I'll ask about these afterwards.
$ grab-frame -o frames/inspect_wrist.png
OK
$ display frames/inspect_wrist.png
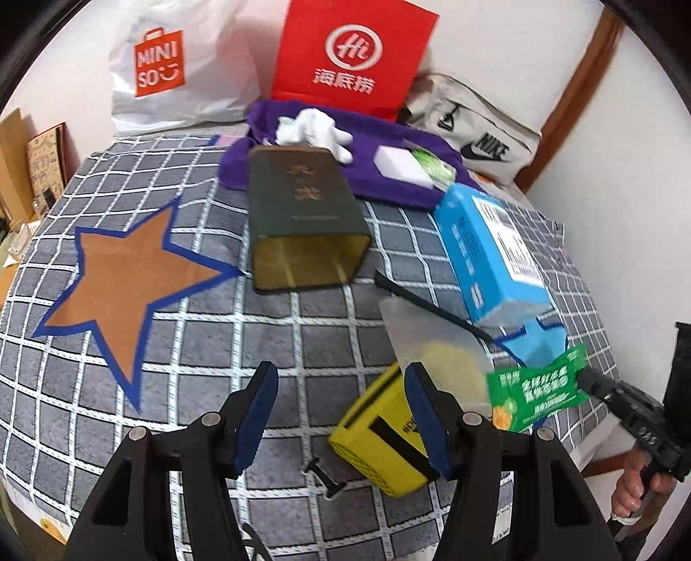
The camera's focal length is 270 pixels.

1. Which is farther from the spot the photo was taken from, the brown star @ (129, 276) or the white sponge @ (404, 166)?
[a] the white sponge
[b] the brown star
a
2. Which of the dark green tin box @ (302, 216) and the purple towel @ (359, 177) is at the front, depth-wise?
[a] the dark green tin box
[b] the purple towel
a
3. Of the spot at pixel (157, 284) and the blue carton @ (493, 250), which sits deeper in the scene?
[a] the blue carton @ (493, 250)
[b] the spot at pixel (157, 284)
a
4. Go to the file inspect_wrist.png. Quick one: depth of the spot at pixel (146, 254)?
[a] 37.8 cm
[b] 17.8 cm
b
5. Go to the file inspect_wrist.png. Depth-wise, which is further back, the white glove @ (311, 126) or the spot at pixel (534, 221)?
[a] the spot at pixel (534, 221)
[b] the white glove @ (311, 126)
a
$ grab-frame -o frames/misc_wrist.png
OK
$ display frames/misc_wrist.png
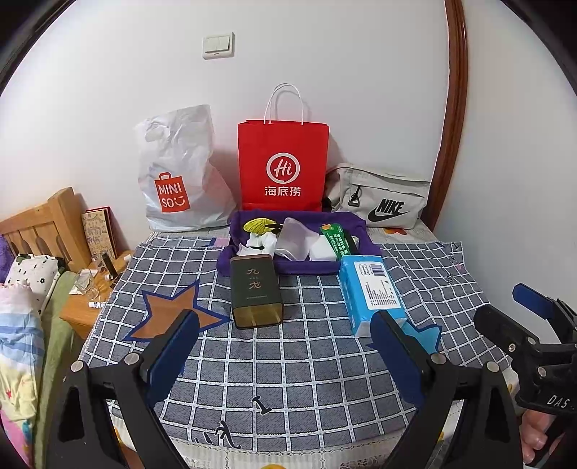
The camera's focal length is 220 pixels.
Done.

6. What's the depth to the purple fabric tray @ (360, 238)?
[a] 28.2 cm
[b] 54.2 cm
b
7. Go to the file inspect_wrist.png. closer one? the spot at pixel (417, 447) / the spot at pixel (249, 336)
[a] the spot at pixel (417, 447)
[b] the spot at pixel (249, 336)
a
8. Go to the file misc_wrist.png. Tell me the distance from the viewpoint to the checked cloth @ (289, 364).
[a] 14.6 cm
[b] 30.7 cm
b
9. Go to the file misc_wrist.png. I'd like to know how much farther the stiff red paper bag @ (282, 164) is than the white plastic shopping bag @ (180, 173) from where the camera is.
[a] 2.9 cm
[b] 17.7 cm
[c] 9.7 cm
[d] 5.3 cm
c
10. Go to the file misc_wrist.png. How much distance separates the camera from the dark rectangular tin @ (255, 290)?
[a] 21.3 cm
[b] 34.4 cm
b
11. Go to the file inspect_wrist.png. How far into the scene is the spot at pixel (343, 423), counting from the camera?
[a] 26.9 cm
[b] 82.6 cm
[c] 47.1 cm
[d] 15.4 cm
d
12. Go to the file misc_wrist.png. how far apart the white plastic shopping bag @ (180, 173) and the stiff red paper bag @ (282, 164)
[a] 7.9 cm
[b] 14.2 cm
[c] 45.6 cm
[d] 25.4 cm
d
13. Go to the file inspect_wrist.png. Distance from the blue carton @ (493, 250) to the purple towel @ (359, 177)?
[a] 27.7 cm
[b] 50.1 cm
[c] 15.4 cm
c
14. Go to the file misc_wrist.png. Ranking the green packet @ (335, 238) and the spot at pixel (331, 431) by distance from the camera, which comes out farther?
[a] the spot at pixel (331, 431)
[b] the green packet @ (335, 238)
b
